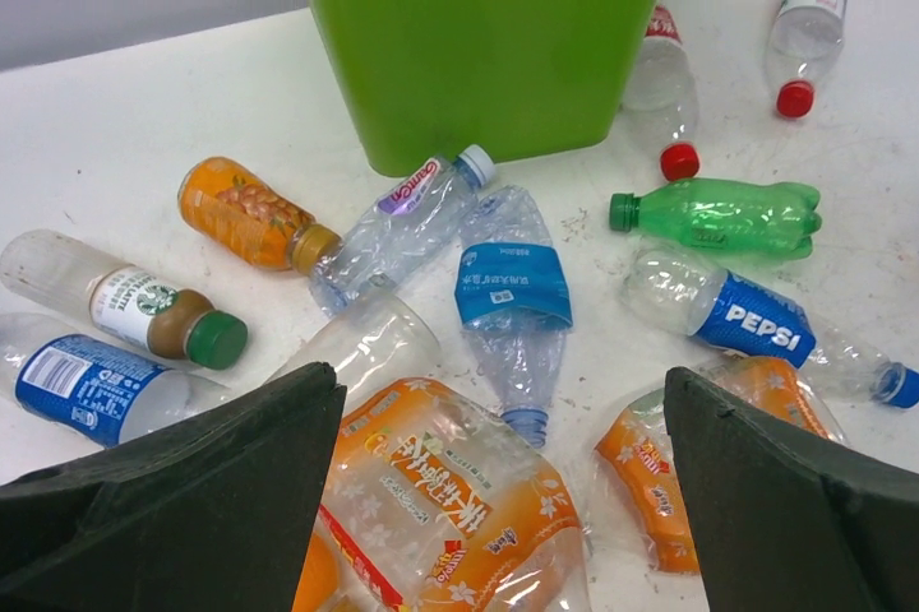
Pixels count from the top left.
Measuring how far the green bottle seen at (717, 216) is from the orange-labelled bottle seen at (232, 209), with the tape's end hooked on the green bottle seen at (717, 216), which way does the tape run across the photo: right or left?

left

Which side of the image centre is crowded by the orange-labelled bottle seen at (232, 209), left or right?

left

